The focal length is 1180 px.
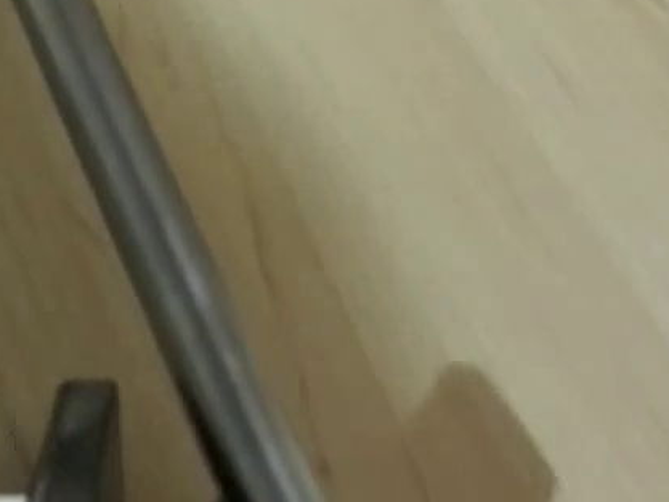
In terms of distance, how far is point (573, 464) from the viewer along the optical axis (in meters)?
0.21

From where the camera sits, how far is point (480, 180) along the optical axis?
256mm

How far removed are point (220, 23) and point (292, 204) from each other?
0.05 m

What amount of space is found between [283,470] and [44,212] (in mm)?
80

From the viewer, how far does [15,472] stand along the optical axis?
0.533ft

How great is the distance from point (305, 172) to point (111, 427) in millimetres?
100

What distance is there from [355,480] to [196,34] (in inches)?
4.12

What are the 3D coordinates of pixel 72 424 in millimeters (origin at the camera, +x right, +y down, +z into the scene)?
(-31, 21, 138)

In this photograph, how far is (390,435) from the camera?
0.646 feet

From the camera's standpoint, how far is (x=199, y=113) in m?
0.23

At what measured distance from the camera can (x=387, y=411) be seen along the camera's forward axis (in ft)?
0.66

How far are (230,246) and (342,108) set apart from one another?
54mm

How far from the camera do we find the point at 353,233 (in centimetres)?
22.6

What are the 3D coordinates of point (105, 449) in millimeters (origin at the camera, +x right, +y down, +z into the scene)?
(-27, 23, 134)

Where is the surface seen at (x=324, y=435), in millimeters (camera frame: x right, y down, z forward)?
(-2, 30, 191)

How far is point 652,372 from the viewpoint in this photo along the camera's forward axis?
0.787ft

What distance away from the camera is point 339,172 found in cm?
23.7
